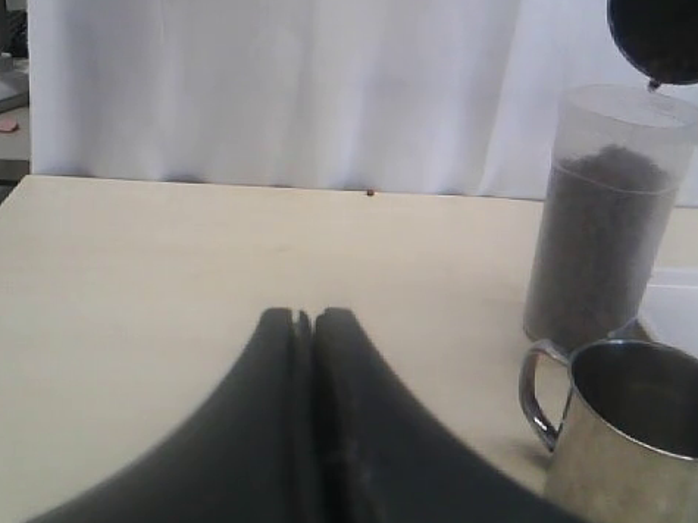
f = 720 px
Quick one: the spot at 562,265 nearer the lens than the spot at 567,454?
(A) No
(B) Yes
A
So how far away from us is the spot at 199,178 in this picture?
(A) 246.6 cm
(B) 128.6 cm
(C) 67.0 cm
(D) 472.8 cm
C
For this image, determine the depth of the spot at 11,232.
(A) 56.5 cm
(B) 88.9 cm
A
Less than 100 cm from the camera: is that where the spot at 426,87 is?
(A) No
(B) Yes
B
